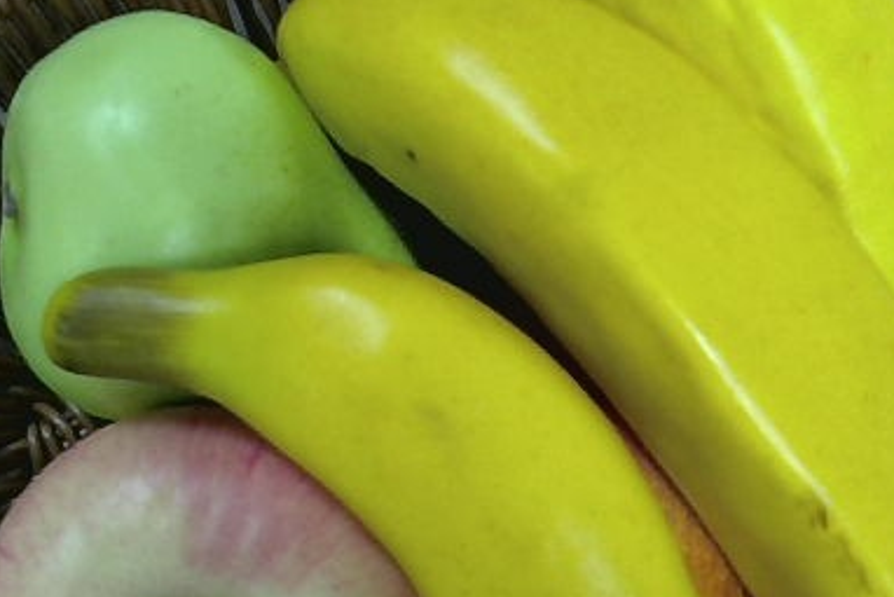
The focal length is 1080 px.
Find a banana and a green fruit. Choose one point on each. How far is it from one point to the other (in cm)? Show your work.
Banana: at (670, 244), depth ≈ 15.6 cm
Green fruit: at (160, 143), depth ≈ 18.0 cm
Gap across the image ≈ 7.9 cm
Depth gap = 18.0 - 15.6 = 2.4 cm
Distance = √(gap across the image² + depth gap²) = √(7.9² + 2.4²) = 8.3 cm
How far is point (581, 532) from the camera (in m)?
0.150
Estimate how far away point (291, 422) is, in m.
0.161
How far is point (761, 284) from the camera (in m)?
0.156
